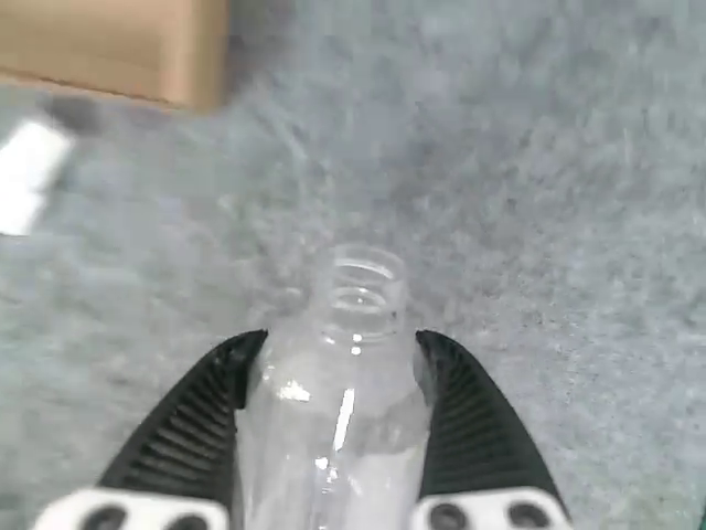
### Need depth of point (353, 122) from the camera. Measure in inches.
About 7.4 inches.

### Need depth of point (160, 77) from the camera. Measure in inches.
About 6.9 inches.

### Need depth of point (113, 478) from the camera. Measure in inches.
About 3.1 inches.

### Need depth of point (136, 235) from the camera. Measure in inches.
About 7.6 inches.

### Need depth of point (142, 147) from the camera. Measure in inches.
About 7.2 inches.

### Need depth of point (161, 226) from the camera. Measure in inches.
About 7.6 inches.

